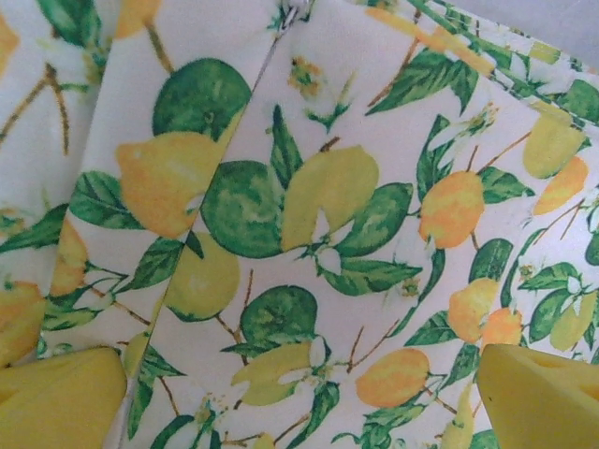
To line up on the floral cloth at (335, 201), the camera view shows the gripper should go up.
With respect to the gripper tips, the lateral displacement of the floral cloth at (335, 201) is 1cm to the right.
